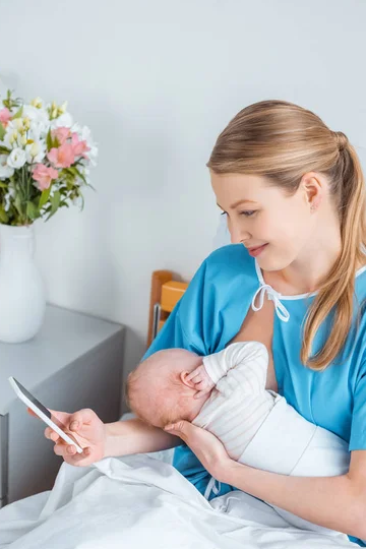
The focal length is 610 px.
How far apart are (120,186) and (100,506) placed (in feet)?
3.30

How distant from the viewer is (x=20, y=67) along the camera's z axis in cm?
193

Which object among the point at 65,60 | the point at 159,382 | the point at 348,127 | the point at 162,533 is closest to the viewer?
the point at 162,533

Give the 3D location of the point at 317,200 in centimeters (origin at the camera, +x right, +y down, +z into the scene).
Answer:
(25, -14, 116)

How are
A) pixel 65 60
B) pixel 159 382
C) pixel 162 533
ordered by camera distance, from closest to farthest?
pixel 162 533 → pixel 159 382 → pixel 65 60

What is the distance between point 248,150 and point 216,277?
385mm

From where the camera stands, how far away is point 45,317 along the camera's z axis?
200 centimetres

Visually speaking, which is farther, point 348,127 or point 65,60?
point 65,60

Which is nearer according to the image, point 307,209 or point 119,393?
point 307,209

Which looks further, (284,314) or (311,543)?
(284,314)

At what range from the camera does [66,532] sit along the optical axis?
109cm

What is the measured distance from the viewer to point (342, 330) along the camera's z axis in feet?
3.88

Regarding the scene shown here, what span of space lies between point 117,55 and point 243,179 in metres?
0.85

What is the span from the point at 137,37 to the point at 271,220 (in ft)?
2.85

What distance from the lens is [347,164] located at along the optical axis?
121 centimetres

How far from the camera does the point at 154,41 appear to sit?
5.56ft

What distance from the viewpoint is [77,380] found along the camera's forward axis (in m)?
1.77

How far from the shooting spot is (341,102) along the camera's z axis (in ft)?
4.91

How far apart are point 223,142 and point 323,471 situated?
2.12 feet

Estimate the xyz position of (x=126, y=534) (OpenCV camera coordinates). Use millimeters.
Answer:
(-98, 451, 1062)

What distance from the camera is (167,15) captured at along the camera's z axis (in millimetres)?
1659

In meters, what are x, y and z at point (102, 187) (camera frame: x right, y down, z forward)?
(-0.25, -0.27, 1.91)

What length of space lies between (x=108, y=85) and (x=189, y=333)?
32.6 inches
